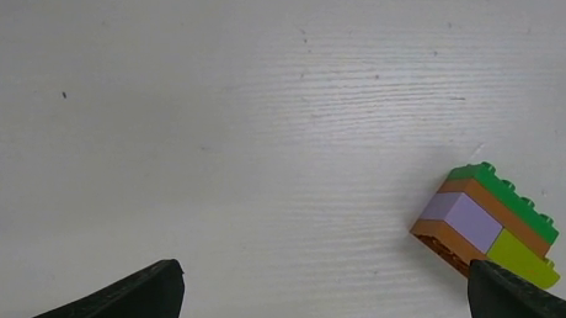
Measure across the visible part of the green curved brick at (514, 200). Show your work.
Actual size: about 6.1 cm
Edges: (462, 167), (552, 224)
Apparent size = sqrt((552 - 462)^2 + (224 - 167)^2) = 107 px
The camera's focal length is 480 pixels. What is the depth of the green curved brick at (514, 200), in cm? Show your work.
Distance from the camera = focal length * actual size / apparent size = 480 * 6.1 / 107 = 27.4 cm
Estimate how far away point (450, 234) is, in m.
0.256
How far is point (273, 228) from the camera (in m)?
0.261
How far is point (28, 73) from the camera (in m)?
0.227
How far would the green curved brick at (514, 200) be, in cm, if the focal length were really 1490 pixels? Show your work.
Distance from the camera = focal length * actual size / apparent size = 1490 * 6.1 / 107 = 84.9 cm
